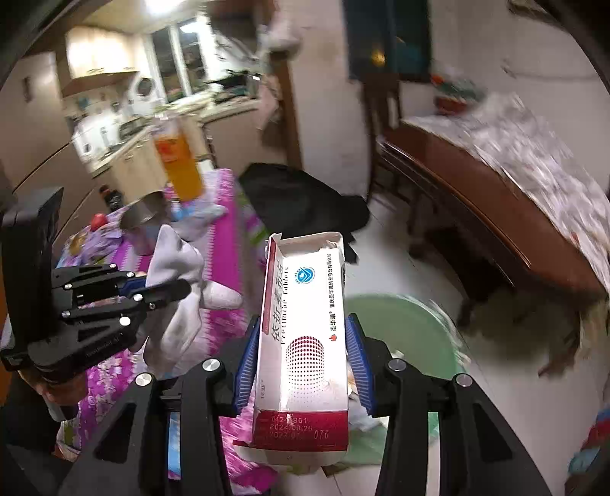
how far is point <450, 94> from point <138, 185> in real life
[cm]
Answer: 269
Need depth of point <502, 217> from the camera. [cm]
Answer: 39
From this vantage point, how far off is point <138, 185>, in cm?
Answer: 168
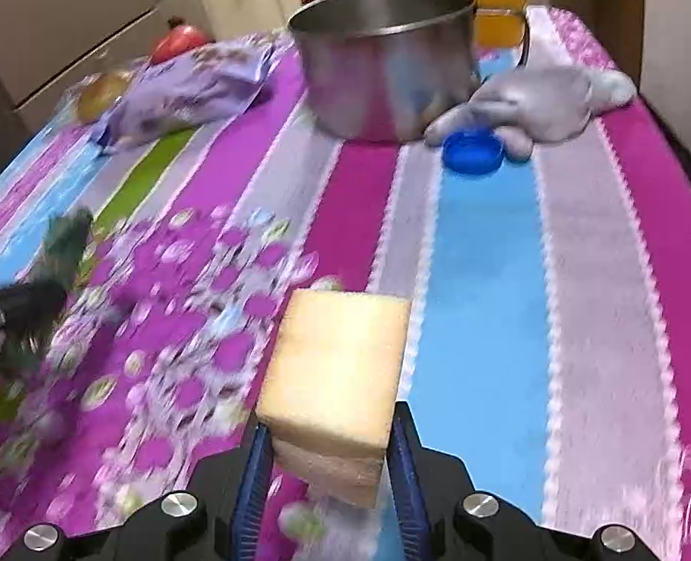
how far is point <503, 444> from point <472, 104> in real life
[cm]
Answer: 22
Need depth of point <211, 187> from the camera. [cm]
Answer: 33
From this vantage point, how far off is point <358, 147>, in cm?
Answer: 33
